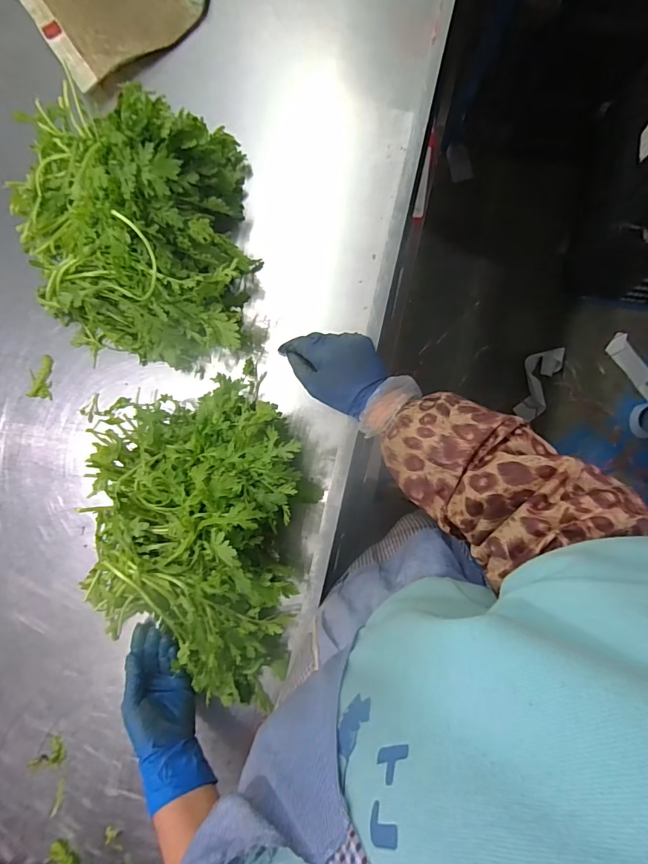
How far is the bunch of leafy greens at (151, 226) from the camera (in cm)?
47.9
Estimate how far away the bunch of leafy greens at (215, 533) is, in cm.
47.1
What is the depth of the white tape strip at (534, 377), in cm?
124.0
